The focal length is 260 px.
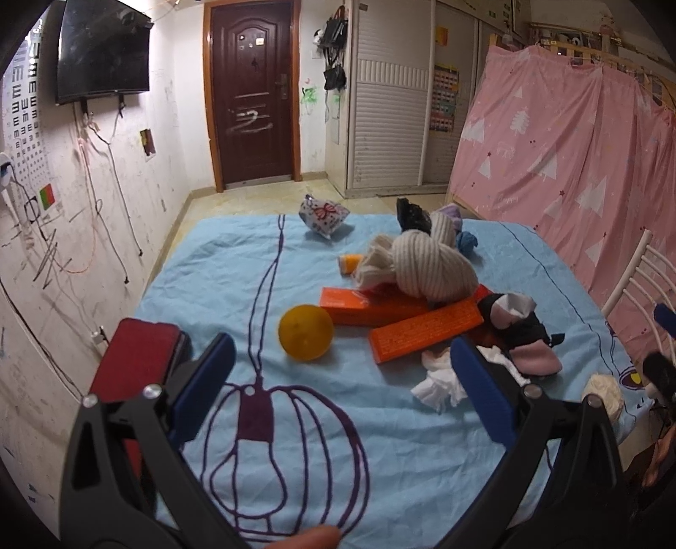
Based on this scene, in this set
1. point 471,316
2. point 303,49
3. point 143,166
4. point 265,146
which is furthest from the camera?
point 265,146

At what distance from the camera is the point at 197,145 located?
2042 mm

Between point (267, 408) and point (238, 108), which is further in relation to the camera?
point (238, 108)

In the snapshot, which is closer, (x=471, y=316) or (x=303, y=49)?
(x=471, y=316)

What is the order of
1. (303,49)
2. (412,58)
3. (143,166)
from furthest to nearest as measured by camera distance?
(303,49) > (412,58) > (143,166)

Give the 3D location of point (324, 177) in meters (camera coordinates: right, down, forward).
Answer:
(-0.187, -0.954, 2.668)

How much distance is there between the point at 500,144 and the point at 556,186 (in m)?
0.491

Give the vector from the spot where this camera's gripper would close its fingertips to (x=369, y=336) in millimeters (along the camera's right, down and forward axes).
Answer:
(20, 16, 53)

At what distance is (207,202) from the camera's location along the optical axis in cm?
221.5

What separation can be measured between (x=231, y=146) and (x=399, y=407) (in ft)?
8.768

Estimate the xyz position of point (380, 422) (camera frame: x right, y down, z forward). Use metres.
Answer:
(0.026, 0.104, 0.150)

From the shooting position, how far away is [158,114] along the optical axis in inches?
52.91

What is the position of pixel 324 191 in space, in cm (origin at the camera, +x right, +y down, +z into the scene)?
(-17.0, -71.8, 241.0)

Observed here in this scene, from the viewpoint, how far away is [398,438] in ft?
0.459

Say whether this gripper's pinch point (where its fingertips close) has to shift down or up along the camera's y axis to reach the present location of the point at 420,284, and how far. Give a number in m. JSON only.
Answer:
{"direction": "up", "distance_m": 0.021}

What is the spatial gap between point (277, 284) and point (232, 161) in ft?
8.314

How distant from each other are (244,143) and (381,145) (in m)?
1.327

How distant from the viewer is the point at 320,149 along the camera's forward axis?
2.501 metres

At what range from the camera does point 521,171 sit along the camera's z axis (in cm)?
123.8

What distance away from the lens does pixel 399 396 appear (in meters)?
0.166

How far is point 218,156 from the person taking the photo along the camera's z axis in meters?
2.196

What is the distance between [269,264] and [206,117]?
244.4cm

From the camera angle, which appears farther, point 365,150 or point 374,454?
point 365,150

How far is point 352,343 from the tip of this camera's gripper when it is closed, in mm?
81

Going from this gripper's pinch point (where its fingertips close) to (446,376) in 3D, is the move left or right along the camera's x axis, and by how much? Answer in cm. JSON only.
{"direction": "right", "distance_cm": 7.1}

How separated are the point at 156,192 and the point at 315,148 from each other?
1.631 m

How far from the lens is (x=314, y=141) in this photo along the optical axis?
242.8cm
